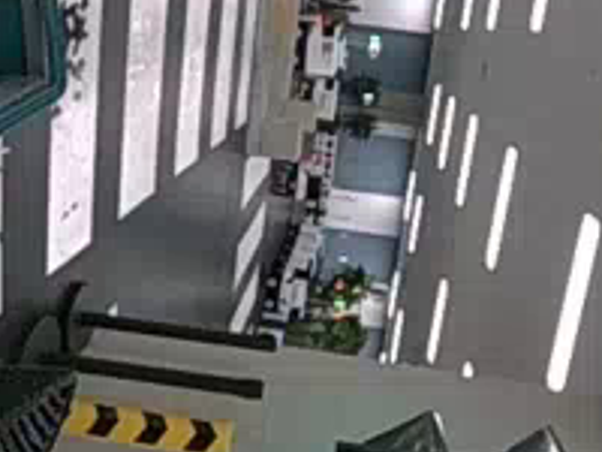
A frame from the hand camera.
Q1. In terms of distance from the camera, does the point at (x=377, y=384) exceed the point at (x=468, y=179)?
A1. No.

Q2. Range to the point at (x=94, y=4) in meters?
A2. Estimated at 2.57 m.

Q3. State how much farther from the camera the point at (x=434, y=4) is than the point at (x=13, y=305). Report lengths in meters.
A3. I'd say 9.64 m.

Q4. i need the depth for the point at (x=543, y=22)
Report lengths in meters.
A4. Its depth is about 5.92 m.

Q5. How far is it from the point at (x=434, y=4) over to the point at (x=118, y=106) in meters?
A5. About 10.25 m, straight-line.

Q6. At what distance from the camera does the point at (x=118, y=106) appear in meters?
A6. Depth: 3.03 m.

